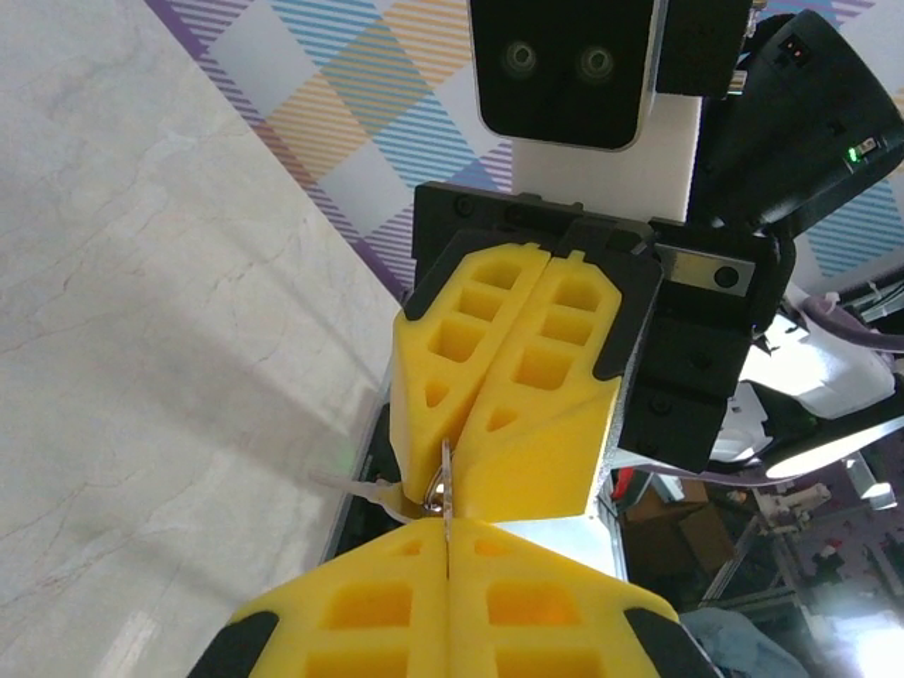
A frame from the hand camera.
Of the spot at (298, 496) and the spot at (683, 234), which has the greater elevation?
The one that's higher is the spot at (683, 234).
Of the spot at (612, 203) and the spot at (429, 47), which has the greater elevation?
The one that's higher is the spot at (612, 203).
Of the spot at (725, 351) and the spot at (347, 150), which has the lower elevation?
The one that's lower is the spot at (347, 150).
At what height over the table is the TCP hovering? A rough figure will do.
To bring its tips level with the table, the hand must descend 252 mm.
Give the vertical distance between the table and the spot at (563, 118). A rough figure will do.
Relative to the table, the height of the spot at (563, 118) is 296 mm.
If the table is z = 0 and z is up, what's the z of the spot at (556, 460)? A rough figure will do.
Relative to the table, the height of the spot at (556, 460) is 269 mm.
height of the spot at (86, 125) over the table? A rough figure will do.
The spot at (86, 125) is 0 mm above the table.
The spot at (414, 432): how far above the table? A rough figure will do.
The spot at (414, 432) is 251 mm above the table.
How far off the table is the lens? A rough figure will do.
The lens's height over the table is 304 mm.
